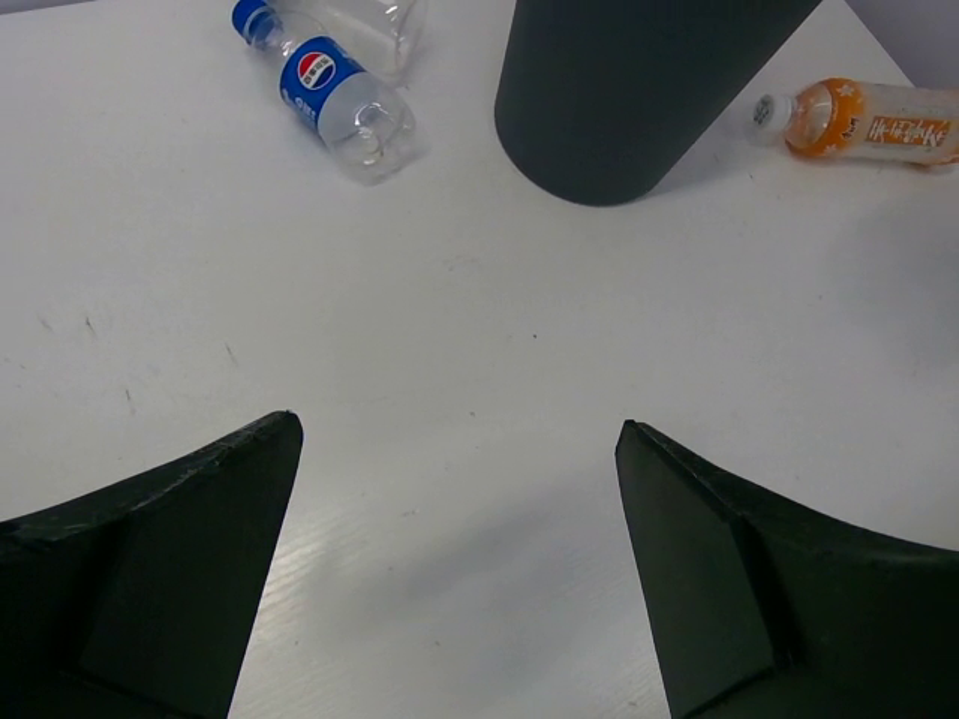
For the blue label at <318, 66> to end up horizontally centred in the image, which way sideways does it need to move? right
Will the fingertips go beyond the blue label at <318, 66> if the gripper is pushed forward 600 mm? yes
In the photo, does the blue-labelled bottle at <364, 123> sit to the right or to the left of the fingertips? left
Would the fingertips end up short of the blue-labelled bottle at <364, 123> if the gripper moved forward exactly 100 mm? yes
